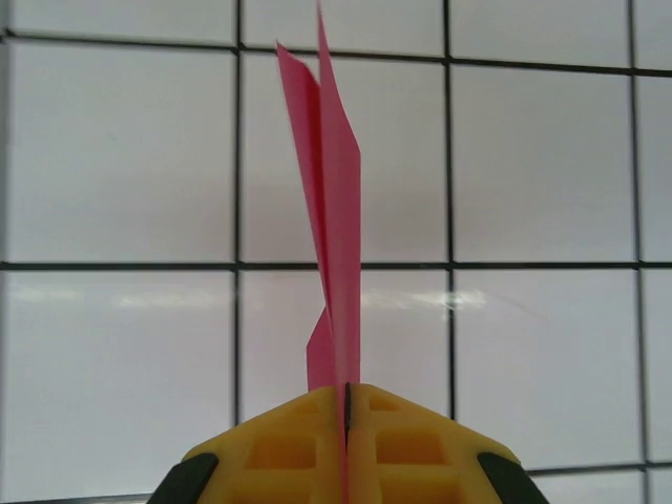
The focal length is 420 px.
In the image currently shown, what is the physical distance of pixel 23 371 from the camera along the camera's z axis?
175 millimetres

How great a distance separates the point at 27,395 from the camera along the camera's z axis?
0.574 ft

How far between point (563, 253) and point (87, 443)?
23.6 centimetres

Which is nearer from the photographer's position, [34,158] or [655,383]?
[34,158]

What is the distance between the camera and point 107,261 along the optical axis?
180mm

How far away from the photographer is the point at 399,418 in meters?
0.07

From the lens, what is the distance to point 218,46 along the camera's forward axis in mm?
189

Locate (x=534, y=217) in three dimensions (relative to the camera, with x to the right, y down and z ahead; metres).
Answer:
(0.098, -0.019, 0.204)

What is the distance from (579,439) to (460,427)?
176mm

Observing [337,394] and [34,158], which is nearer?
[337,394]

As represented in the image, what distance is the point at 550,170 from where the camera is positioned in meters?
0.21

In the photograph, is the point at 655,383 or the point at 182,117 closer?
the point at 182,117

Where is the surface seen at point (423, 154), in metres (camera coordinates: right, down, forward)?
(0.042, -0.049, 0.198)

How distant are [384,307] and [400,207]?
47 mm

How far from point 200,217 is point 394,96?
10.7 centimetres

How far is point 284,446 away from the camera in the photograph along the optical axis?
0.07 m

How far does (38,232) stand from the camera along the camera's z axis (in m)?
0.18

